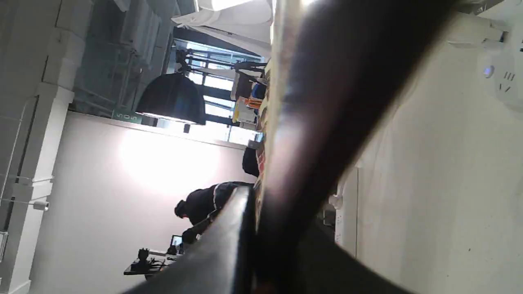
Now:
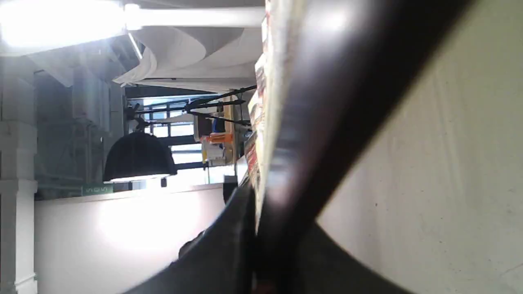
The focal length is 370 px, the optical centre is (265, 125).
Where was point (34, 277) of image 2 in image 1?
[51, 180]
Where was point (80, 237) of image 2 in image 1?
[100, 156]
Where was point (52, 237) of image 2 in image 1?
[75, 149]
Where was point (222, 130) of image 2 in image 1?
[261, 96]
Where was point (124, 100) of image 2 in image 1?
[170, 38]
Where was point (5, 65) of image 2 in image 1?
out of view
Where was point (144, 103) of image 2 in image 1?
[187, 46]
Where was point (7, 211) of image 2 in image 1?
[40, 113]
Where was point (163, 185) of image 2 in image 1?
[185, 131]
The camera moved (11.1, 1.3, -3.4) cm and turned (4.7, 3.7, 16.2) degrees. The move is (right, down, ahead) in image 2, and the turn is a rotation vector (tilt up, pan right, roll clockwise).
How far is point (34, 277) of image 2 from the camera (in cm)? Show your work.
Match in image 1: (51, 180)
Lens distortion: small
Corrected for the turn = (51, 180) rotated by (-4.7, -3.7, -16.2) degrees = (43, 279)
Disparity in x = 43 - 34 = 9 px, too small to triangulate
Depth by eye ≈ 394.7 cm
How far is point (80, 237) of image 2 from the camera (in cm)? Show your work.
Match in image 1: (100, 156)
Lens distortion: small
Corrected for the turn = (100, 156) rotated by (-4.7, -3.7, -16.2) degrees = (88, 239)
Disparity in x = 88 - 80 = 8 px, too small to triangulate
Depth by eye ≈ 409.0 cm
